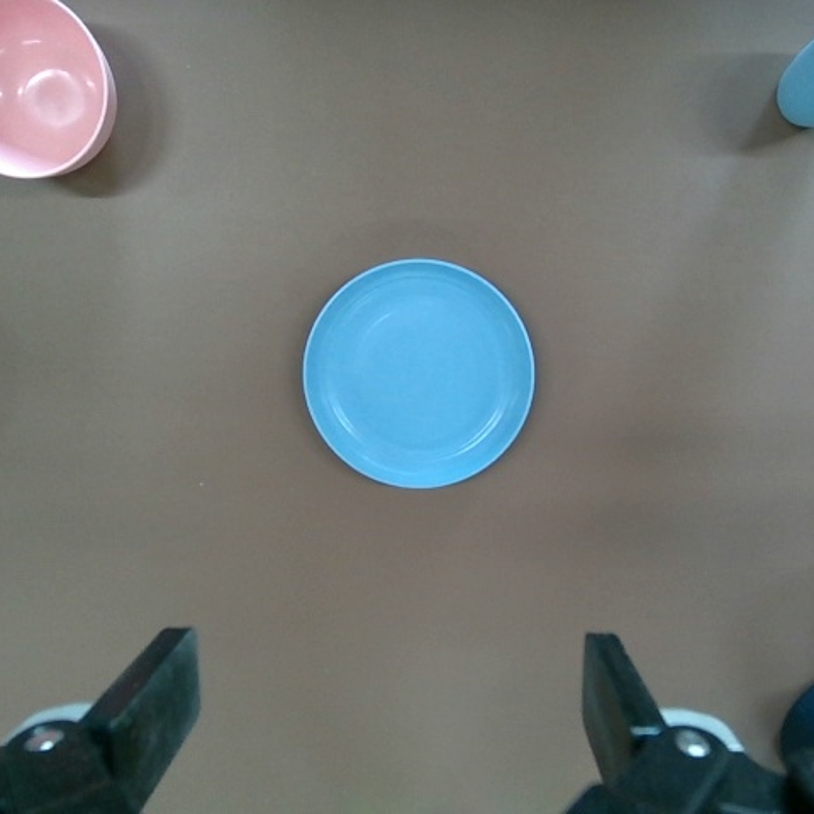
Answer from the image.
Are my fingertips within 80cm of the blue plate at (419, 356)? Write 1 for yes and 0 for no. 1
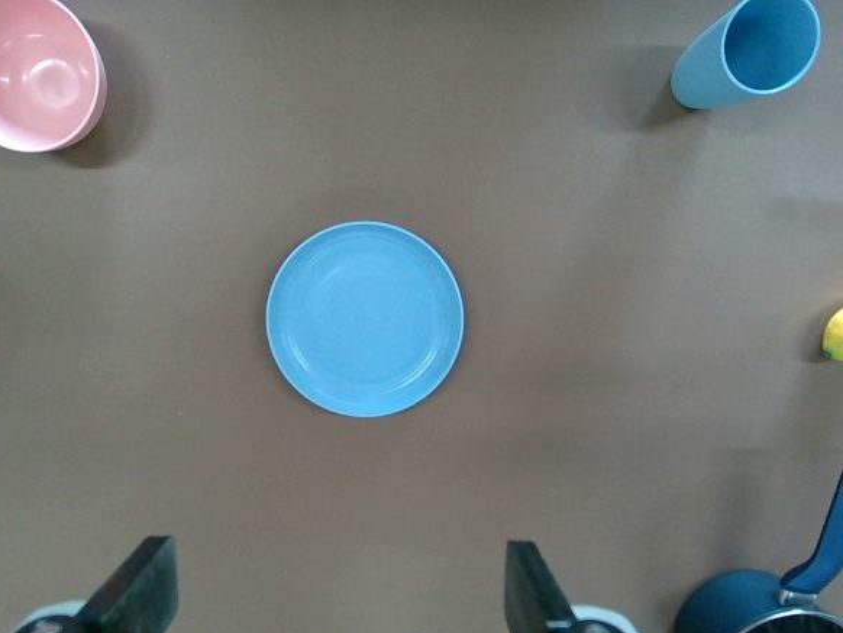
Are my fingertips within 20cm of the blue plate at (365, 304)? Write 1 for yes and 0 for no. 0
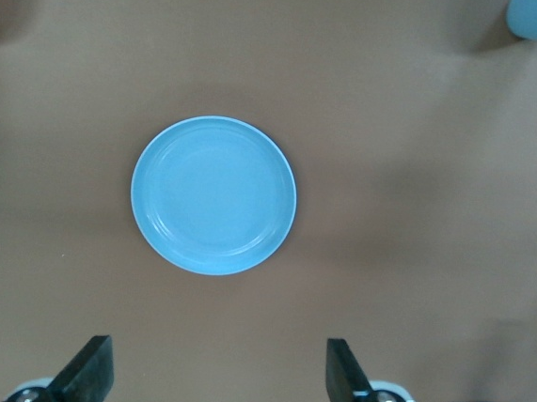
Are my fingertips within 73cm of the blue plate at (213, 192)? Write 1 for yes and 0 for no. 1
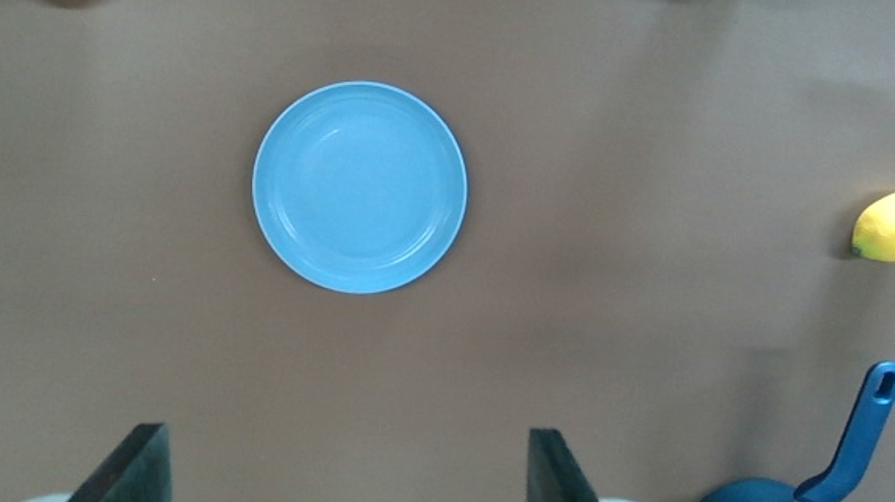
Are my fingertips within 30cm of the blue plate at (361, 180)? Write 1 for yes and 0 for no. 0
